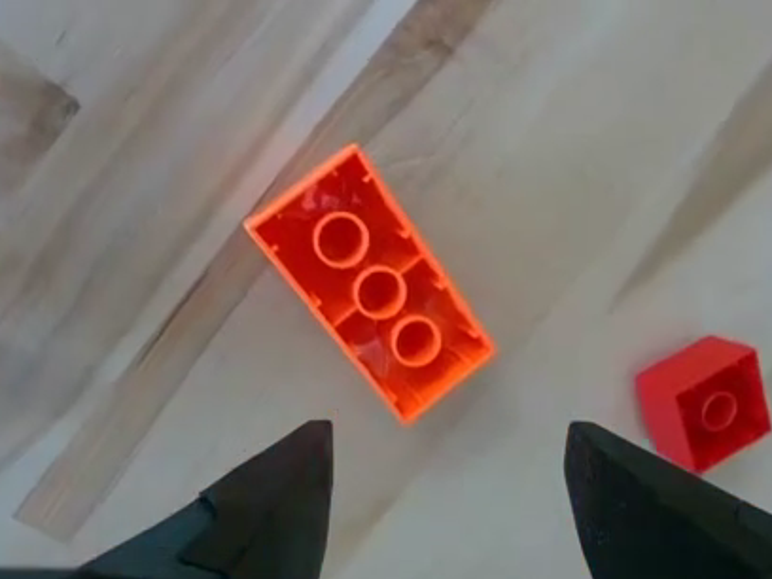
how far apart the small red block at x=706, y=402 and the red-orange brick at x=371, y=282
11.2 cm

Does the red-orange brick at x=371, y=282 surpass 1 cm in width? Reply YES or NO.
YES

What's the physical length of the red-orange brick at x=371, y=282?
6.3 cm

